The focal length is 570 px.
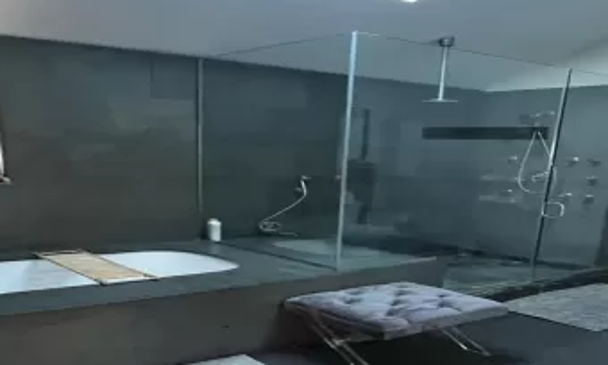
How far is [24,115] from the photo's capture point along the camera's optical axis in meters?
3.48

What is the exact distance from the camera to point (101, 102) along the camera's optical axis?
368 centimetres

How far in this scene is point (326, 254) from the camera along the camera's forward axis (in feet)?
11.8

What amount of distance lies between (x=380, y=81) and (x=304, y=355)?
79.2 inches

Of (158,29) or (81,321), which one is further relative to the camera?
(158,29)

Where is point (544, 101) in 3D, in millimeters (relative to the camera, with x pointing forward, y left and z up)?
(4683, -2086, 710)

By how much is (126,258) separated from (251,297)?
97cm

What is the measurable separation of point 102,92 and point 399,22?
1.88m

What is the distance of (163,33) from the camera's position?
3.62m

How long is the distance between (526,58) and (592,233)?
169 cm

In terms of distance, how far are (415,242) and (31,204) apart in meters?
2.43

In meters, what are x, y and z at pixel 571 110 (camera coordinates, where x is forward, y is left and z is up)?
(4.65, -2.32, 0.64)

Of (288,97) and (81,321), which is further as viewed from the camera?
(288,97)

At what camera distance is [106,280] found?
9.59ft

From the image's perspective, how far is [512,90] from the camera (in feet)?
15.5

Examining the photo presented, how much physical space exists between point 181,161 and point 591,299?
312cm

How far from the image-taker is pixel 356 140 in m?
4.10

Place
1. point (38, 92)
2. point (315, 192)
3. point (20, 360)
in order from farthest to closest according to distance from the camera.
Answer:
point (315, 192), point (38, 92), point (20, 360)

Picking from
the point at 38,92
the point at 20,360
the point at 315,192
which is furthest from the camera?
the point at 315,192

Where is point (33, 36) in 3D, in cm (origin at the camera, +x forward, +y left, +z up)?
(342, 135, 75)

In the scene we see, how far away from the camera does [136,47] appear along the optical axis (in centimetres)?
373

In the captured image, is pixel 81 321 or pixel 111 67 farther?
pixel 111 67

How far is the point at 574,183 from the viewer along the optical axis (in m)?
4.70
